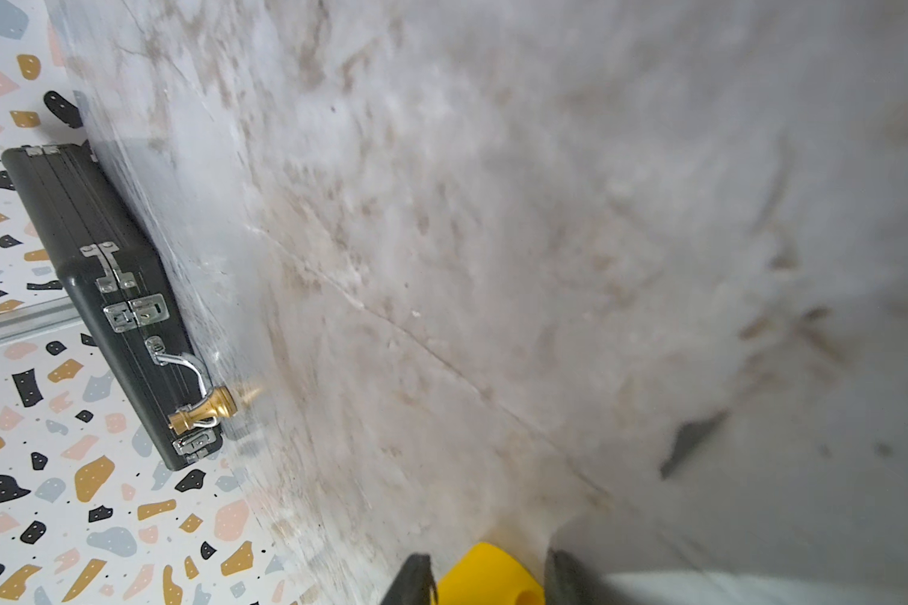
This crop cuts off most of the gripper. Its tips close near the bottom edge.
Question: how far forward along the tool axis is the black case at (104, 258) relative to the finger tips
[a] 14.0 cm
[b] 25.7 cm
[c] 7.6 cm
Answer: b

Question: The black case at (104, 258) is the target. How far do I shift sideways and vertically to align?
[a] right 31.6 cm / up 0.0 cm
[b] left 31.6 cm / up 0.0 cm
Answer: b

